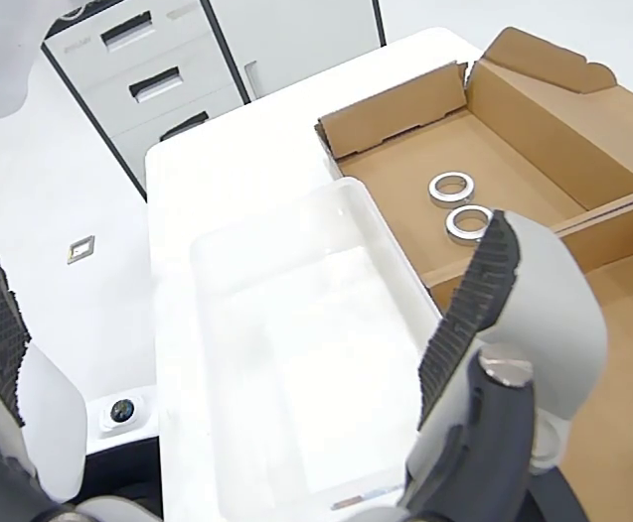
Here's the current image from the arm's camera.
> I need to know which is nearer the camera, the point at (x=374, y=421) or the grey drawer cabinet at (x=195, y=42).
point at (x=374, y=421)
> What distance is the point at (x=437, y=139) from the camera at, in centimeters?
66.3
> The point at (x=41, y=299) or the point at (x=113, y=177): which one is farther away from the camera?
point at (x=113, y=177)
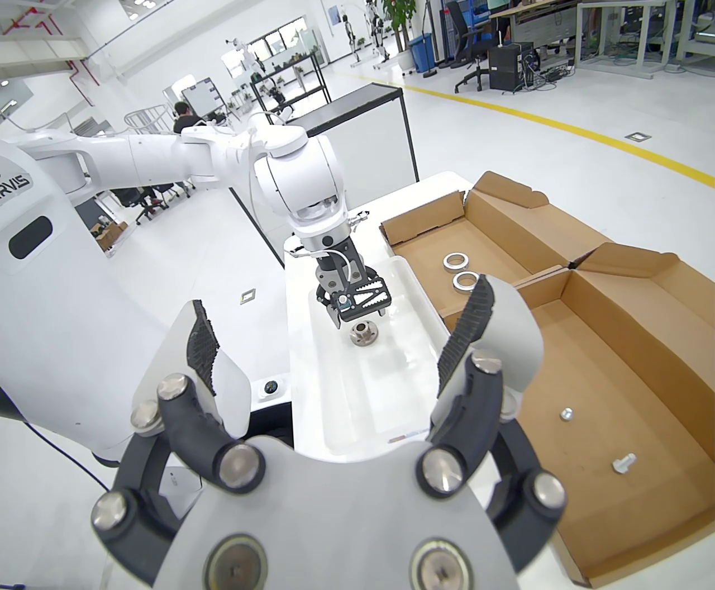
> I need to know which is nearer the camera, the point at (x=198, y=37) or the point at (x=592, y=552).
point at (x=592, y=552)
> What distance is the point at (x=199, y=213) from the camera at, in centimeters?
388.8
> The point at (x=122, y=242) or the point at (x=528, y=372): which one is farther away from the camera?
point at (x=122, y=242)
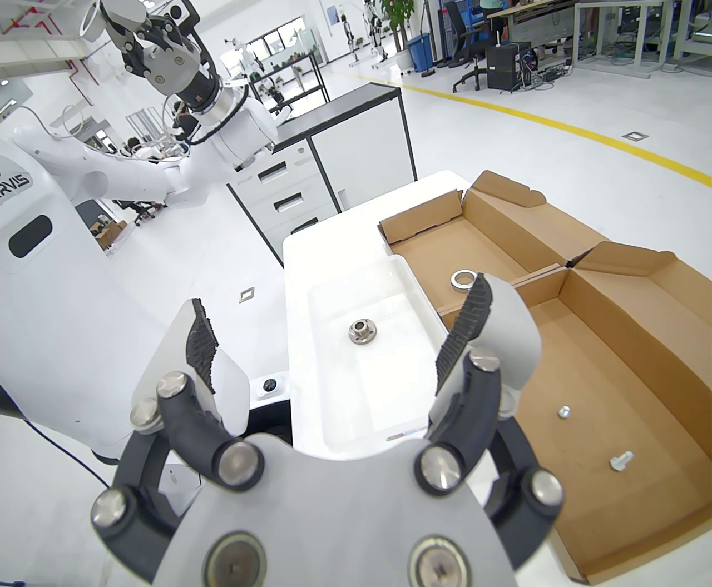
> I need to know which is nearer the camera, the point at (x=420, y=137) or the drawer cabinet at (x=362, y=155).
drawer cabinet at (x=362, y=155)
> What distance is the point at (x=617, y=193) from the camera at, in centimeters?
138.7
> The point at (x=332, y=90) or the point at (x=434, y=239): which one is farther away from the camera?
point at (x=332, y=90)
